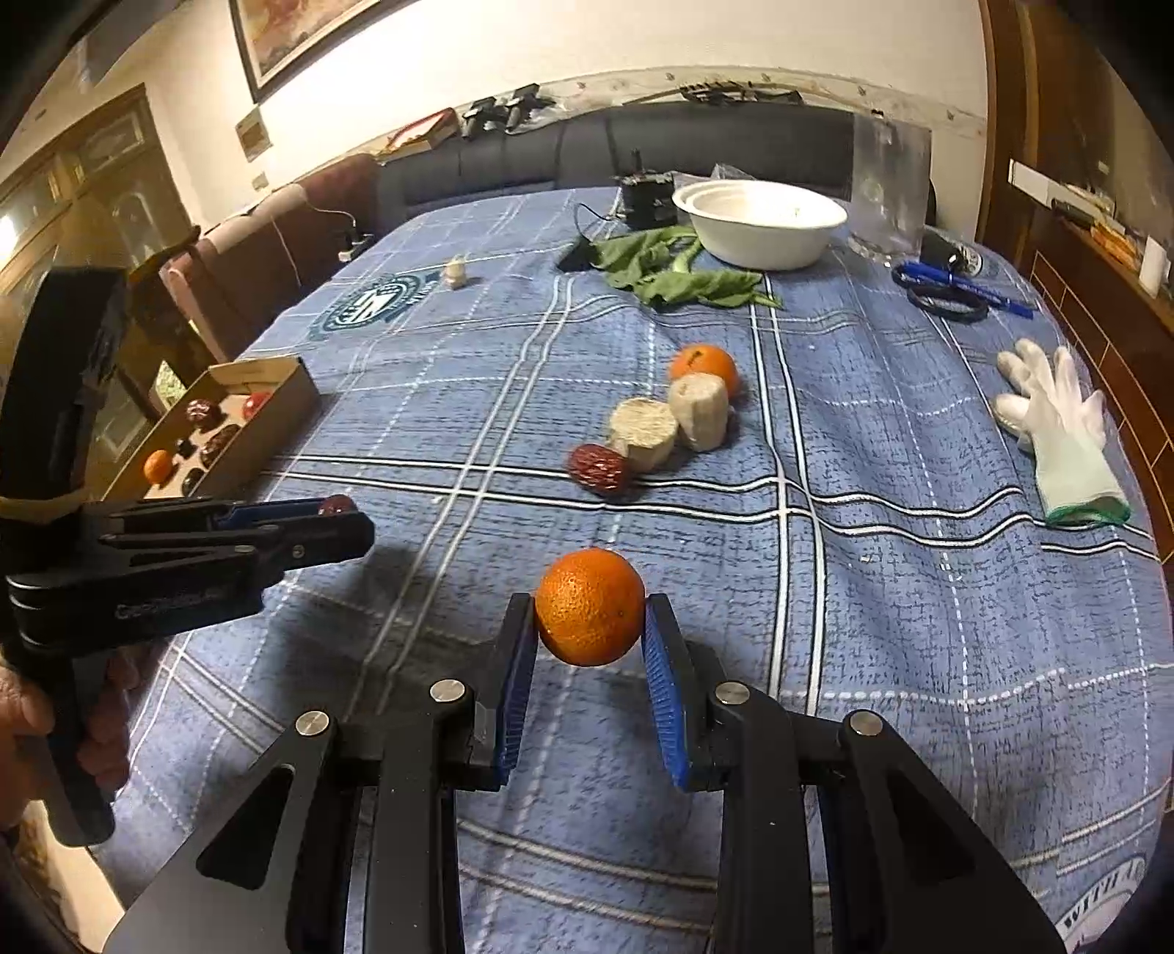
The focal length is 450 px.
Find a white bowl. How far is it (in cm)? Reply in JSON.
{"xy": [752, 223], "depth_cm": 25.9}
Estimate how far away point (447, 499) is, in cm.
21.1
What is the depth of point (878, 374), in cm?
21.2
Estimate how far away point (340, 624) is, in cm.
17.5
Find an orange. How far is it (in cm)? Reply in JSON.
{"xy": [588, 601], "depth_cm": 10.9}
